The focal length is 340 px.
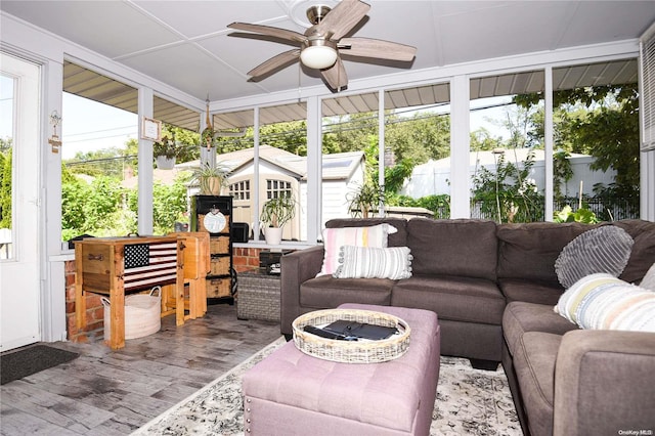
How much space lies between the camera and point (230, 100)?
454cm

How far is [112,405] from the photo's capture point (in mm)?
1788

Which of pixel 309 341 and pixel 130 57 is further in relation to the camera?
pixel 130 57

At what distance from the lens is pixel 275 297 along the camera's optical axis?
10.7ft

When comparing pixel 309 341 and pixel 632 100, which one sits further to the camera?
pixel 632 100

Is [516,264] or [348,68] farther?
[348,68]

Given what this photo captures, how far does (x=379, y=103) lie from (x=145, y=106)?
8.61 feet

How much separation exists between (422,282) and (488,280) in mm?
573

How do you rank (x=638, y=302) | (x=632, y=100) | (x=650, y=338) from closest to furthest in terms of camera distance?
(x=650, y=338)
(x=638, y=302)
(x=632, y=100)

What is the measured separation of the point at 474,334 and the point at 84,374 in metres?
2.54

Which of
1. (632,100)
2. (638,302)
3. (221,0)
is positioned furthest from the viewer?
(632,100)

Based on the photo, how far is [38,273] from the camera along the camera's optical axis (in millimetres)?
2787

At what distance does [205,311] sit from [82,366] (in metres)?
1.28

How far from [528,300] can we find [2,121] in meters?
4.07

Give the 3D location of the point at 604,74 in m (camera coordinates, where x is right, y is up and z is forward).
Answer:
(2.68, 1.39, 3.25)

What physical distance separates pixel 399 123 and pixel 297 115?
1.41 meters

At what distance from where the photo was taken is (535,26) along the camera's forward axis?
2777 millimetres

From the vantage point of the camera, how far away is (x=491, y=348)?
2.16m

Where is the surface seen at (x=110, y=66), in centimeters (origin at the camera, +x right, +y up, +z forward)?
(-217, 152, 336)

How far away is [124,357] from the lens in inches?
95.0

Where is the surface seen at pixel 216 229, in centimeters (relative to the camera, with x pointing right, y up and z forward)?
(-124, -13, 375)

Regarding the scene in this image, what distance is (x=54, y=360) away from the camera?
2.38 meters

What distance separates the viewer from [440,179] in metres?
3.72
